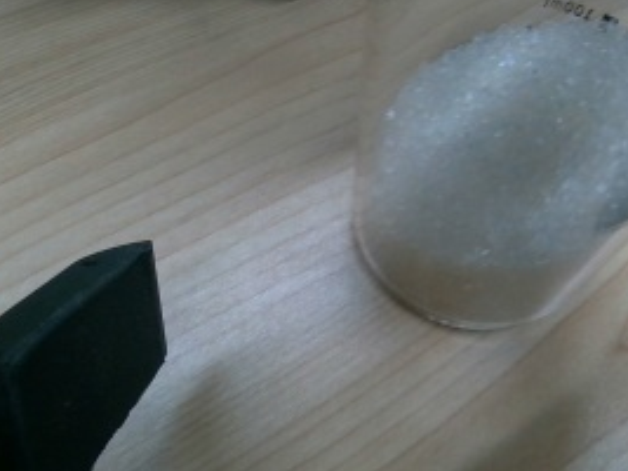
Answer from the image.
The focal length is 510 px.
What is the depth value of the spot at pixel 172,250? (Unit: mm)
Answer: 84 mm.
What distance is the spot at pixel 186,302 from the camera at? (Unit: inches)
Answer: 3.1 in.
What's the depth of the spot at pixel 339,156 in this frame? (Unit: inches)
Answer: 3.7 in.
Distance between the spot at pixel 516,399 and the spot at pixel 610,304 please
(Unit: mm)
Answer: 24 mm.
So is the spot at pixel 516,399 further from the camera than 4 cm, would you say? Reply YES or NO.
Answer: YES.
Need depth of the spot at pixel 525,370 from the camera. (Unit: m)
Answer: 0.074 m.
